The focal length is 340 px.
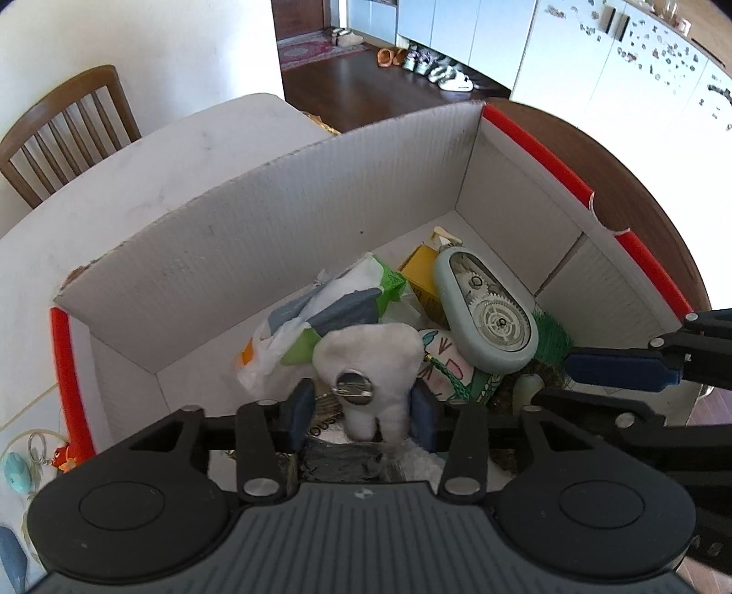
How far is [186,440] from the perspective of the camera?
0.241 feet

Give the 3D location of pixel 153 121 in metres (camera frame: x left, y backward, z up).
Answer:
(0.679, -0.838, 0.593)

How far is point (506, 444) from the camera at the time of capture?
92 millimetres

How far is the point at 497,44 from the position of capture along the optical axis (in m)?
1.316

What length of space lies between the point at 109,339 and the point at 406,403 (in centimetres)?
16.6

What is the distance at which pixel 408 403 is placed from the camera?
0.480ft

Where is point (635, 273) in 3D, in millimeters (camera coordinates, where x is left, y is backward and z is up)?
(-148, -143, 17)

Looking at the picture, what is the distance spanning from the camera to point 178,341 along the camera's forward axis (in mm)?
199

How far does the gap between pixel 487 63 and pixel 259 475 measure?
207.6 centimetres

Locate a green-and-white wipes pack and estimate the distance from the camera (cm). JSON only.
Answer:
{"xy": [330, 301], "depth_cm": 17.8}

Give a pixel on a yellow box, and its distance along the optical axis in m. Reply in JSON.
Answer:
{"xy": [421, 273], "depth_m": 0.206}

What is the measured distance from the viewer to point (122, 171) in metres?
0.317

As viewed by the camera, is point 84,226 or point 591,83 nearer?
point 84,226

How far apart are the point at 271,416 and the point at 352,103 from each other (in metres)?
1.920

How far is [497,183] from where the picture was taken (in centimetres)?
21.3

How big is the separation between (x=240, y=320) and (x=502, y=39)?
1.910 metres

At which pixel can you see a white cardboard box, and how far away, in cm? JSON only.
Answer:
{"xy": [256, 238], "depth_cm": 18.0}

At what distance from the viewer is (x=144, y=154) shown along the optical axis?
32.8cm

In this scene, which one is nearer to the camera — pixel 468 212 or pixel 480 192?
pixel 480 192

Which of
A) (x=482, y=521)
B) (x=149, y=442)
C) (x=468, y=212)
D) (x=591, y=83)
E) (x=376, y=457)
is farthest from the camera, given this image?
(x=591, y=83)
